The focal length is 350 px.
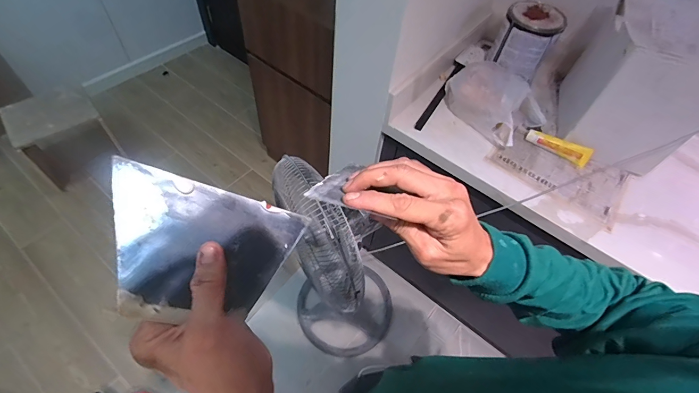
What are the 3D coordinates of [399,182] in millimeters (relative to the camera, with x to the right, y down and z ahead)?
(42, -11, 290)

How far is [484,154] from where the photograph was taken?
2.973 feet

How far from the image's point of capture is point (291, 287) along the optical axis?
1497 mm

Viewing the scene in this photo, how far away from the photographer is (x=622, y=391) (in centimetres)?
24.8

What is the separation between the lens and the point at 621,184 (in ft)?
2.871

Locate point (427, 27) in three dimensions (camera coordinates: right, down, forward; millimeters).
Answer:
(250, -538, 1109)

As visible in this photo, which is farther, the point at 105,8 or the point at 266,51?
the point at 105,8

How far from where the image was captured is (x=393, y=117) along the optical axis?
0.929m

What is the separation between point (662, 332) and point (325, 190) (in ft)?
1.006

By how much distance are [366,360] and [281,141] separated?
104.4cm

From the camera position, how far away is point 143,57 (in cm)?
209.7

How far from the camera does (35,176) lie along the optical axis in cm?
169.5

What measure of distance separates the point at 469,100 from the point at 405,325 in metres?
0.954

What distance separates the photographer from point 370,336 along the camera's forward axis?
140.0cm

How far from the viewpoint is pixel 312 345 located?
54.97 inches

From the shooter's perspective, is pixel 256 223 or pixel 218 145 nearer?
pixel 256 223

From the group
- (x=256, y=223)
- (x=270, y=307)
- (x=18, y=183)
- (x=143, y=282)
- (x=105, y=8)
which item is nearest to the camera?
(x=143, y=282)

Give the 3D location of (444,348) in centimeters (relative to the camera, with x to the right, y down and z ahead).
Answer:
(39.0, 62.4, 143.0)

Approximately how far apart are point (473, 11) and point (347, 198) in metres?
1.035

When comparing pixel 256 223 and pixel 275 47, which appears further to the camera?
pixel 275 47

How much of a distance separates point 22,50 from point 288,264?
1698mm

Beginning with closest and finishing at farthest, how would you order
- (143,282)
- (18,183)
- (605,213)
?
1. (143,282)
2. (605,213)
3. (18,183)

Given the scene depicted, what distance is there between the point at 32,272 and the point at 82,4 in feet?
4.423
